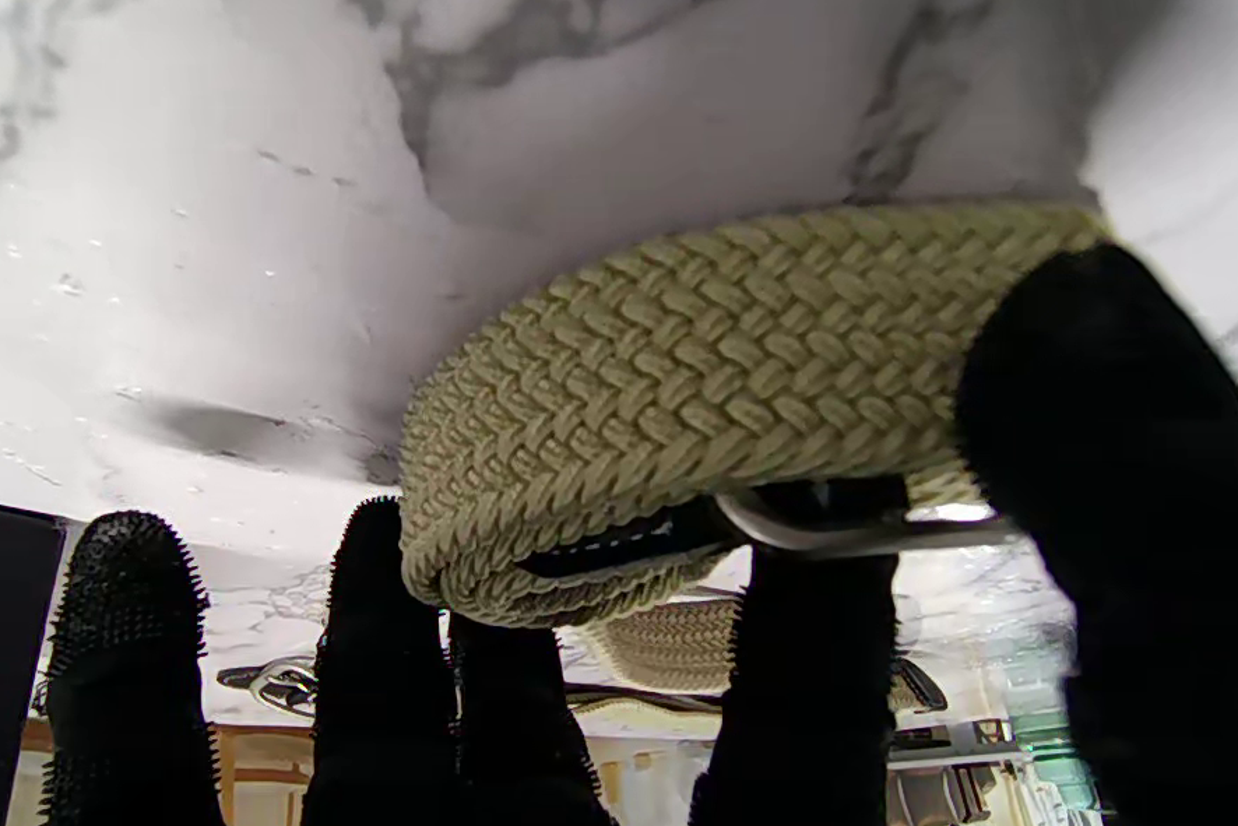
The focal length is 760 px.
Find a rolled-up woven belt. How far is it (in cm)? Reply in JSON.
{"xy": [737, 361], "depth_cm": 8.2}
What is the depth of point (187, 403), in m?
0.130
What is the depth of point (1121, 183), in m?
0.097
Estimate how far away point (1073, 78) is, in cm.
8.3
